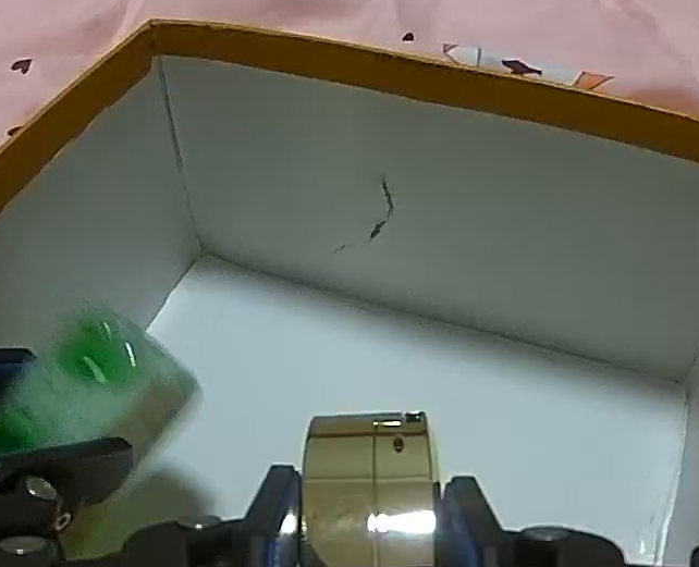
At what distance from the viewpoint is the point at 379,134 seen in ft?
0.877

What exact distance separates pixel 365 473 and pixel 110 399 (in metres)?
0.083

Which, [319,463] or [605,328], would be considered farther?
[605,328]

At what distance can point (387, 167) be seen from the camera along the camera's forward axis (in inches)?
10.83

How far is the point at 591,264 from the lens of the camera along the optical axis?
0.270 metres

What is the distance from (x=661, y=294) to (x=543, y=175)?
0.060 meters

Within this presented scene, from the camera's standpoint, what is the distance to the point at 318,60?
25.7 cm

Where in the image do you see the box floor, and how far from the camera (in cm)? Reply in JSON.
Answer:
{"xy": [444, 359], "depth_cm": 30.3}

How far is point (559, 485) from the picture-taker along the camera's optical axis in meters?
0.268

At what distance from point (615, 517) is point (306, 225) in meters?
0.153

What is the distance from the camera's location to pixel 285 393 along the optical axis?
0.294 meters

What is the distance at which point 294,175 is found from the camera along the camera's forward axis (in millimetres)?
292

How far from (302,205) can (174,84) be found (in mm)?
64

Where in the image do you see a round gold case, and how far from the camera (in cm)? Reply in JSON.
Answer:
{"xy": [373, 545], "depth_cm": 12.3}

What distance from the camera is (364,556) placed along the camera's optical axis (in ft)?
0.400

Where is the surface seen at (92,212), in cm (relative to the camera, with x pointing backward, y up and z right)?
(-26.3, 2.4, -8.6)

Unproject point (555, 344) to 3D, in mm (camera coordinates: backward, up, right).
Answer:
(-300, -23, 77)

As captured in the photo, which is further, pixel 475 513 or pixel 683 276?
pixel 683 276

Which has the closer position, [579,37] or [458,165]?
[458,165]
